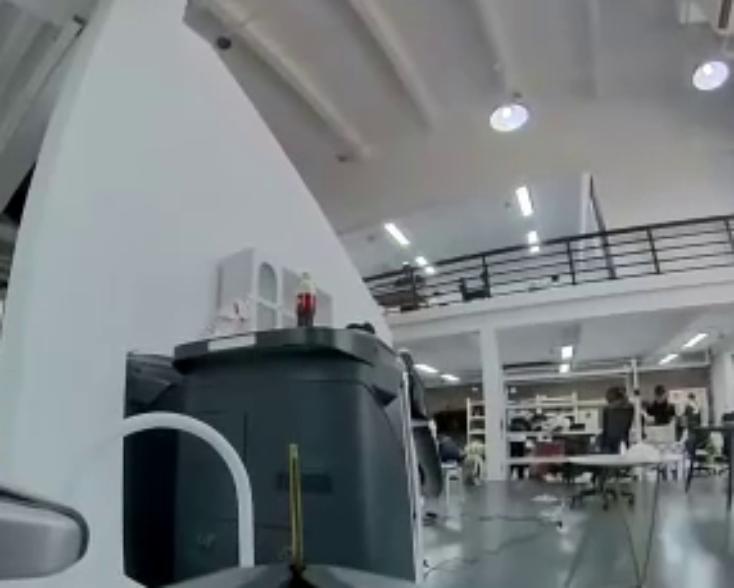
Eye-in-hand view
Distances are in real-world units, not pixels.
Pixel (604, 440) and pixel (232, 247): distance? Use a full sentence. Measured in 3D, the distance from pixel (604, 440) to pixel (232, 247) is 11.8 ft.
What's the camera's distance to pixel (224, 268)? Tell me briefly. The z-distance from the camera to pixel (224, 268) is 7.5 ft.
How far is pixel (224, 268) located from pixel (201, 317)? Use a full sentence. The segment joining pixel (224, 268) and pixel (201, 317) has a length of 1.4 ft.
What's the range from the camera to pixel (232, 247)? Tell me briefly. The photo places pixel (232, 247) at a depth of 7.7 ft.
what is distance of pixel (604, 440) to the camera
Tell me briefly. The z-distance from the camera to pixel (604, 440) is 10.7 ft.
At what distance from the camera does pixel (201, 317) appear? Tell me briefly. Pixel (201, 317) appears at a camera distance of 6.5 ft.
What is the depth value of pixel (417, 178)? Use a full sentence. Seen from the camera, pixel (417, 178) lies at a depth of 20.8 ft.
